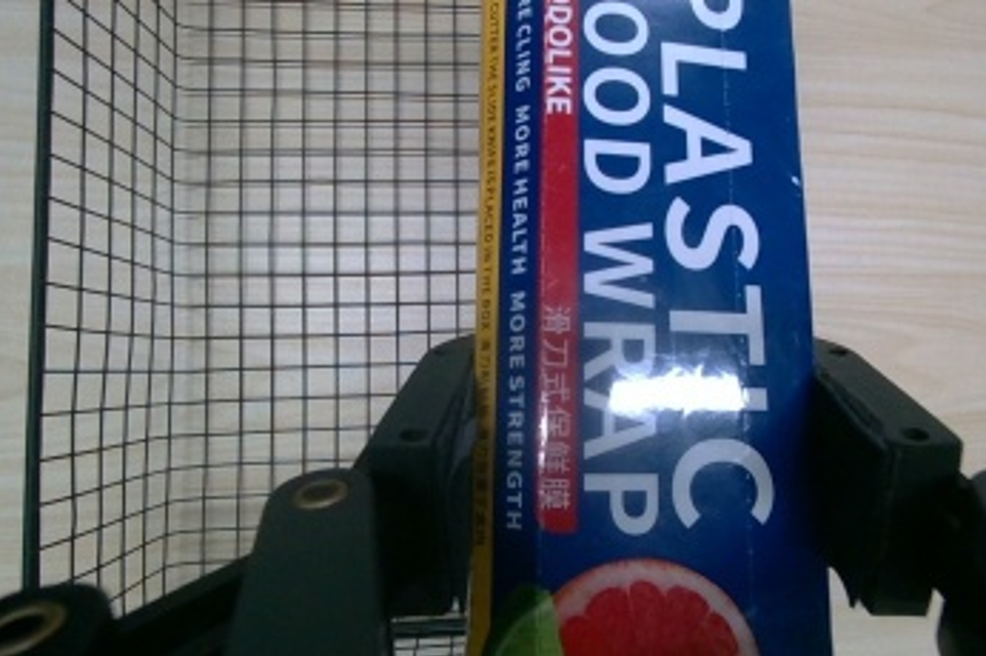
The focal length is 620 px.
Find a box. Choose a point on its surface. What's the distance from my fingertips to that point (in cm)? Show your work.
Where the fingertips would meet: pixel (625, 383), depth ≈ 11.4 cm
Box: pixel (651, 569), depth ≈ 7.3 cm
Ahead = object depth − fingertip depth = 7.3 − 11.4 = -4.1 cm
Right of the fingertips ≈ 0.0 cm
Down from the fingertips ≈ 1.9 cm
Distance = √(ahead² + right² + down²) = √((-4.1)² + 0.0² + 1.9²) = 4.5 cm
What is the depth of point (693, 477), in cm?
7.6
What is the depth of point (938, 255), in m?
0.29
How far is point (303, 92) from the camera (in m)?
0.26
